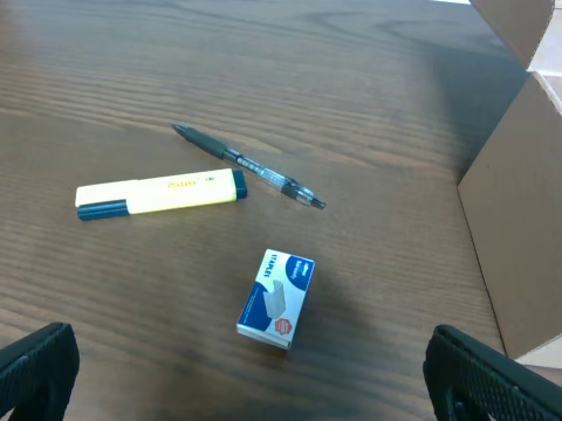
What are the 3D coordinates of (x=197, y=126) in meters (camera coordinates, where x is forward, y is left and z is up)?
(0.323, 0.073, 0.072)

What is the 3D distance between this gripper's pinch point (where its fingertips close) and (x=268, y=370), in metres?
0.12

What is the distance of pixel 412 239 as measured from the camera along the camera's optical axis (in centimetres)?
26.9

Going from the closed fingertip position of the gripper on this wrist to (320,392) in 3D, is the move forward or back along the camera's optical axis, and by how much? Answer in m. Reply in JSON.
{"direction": "forward", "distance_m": 0.105}

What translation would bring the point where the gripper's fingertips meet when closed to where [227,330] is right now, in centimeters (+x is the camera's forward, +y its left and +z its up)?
(12.0, 2.2, -3.5)

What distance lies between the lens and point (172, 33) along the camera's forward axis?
422mm

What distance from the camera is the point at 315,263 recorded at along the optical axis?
249 millimetres

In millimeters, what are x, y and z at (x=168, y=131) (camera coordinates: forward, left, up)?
(316, 96, 67)

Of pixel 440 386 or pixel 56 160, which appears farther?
pixel 56 160

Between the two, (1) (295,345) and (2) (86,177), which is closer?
(1) (295,345)

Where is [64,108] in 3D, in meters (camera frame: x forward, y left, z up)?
(0.325, 0.194, 0.092)

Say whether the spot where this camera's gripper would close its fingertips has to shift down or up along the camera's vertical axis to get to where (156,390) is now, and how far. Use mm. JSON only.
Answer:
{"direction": "down", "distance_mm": 60}

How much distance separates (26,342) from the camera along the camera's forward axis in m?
0.07

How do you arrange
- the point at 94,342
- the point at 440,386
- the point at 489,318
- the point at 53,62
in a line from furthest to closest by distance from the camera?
the point at 53,62 → the point at 489,318 → the point at 94,342 → the point at 440,386

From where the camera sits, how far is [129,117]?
324 millimetres

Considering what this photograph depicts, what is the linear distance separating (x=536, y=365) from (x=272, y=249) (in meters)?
0.16

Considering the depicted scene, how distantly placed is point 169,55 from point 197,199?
21.3 centimetres

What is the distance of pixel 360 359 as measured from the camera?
0.698 feet

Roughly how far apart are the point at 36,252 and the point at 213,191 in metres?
0.12

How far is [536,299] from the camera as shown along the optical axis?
20.0cm

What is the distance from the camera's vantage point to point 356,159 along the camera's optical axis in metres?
0.31

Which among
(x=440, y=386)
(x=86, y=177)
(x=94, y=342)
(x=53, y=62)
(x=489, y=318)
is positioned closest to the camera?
(x=440, y=386)

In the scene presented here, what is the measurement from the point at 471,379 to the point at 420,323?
0.16 meters

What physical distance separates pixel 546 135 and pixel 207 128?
23.4cm

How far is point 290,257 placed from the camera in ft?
0.76

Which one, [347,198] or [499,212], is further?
[347,198]
